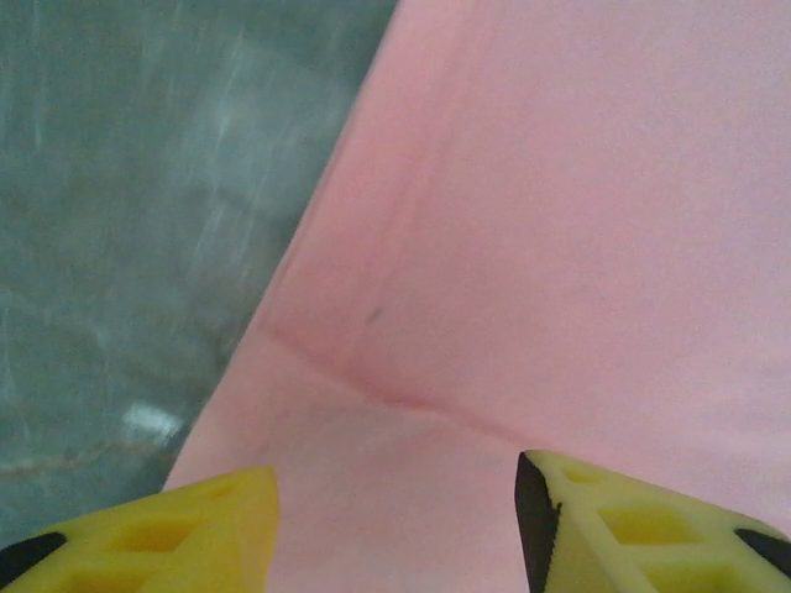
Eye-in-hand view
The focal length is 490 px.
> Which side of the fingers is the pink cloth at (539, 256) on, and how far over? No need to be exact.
0.04 m to the right
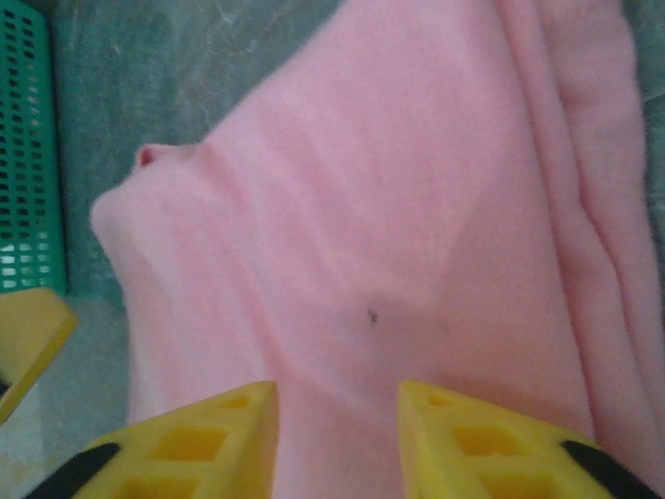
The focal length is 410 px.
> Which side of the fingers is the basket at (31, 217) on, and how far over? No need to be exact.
0.28 m to the left
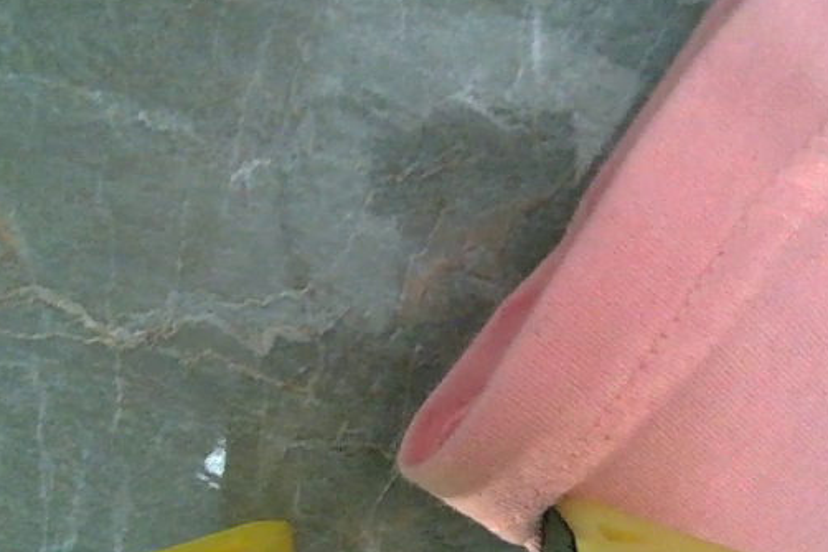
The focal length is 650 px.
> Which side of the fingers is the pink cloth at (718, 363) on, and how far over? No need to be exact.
0.04 m to the right
